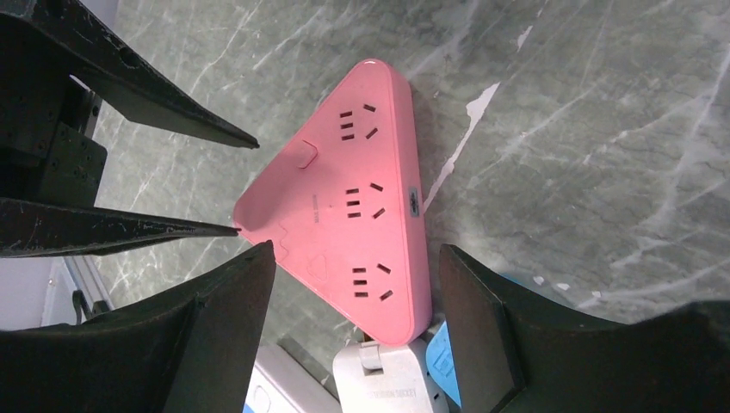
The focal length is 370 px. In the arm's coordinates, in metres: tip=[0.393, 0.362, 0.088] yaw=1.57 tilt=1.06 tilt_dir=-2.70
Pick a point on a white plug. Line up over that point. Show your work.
White plug: pixel (384, 380)
Spot straight below the gripper: (414, 245)
Error right in the image ≈ -0.029 m
Error up in the image ≈ -0.078 m
Image right, in the arm's axes = (cos(yaw), sin(yaw)) = (cos(1.57), sin(1.57)) = (0.001, 1.000)
Image up, in the arm's axes = (-sin(yaw), cos(yaw)) = (-1.000, 0.001)
Move = error right * image right + error up * image up = -0.029 * (0.001, 1.000) + (-0.078) * (-1.000, 0.001) = (0.078, -0.029) m
Goal = tip + move = (0.393, 0.362) + (0.078, -0.029) = (0.471, 0.333) m
Distance to move = sqrt(0.078^2 + (-0.029)^2) = 0.083 m
Lined up to begin with (within 0.02 m)? 0.083 >= 0.02, so no
